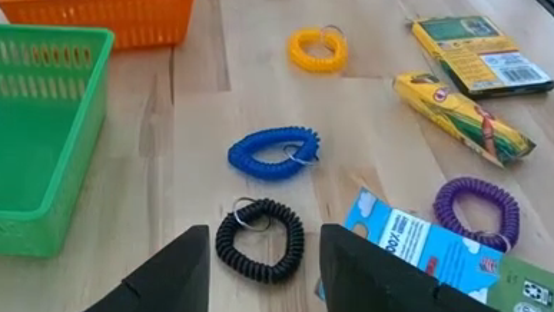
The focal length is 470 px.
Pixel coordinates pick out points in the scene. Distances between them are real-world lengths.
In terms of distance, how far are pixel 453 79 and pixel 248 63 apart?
0.163m

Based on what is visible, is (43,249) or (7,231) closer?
(7,231)

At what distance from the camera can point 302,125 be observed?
0.335 metres

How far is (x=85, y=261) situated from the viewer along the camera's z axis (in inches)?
9.52

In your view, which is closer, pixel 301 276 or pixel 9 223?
pixel 9 223

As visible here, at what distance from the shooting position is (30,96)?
12.21 inches

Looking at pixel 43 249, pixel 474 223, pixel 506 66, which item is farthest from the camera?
pixel 506 66

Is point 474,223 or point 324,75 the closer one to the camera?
point 474,223

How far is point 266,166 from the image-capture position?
0.292 metres

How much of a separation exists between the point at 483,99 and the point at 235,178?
20.8 cm

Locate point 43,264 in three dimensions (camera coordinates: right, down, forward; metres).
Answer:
(-0.126, 0.059, 0.237)

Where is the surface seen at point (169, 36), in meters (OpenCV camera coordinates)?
(-0.088, -0.098, 0.372)

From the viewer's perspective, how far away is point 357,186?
301 millimetres

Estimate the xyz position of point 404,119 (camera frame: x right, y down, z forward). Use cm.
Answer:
(9.1, -2.6, 34.9)

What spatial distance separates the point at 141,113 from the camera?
1.064ft

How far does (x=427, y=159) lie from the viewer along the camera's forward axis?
324 mm

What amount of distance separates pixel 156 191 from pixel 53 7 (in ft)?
0.524

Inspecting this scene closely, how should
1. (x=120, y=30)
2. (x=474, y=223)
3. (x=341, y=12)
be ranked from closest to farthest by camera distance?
(x=474, y=223)
(x=120, y=30)
(x=341, y=12)

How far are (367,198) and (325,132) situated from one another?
88 mm

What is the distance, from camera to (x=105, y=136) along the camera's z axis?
306 mm

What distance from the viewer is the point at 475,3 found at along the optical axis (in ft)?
1.587

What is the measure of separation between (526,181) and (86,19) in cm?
32.7

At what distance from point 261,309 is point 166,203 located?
85mm
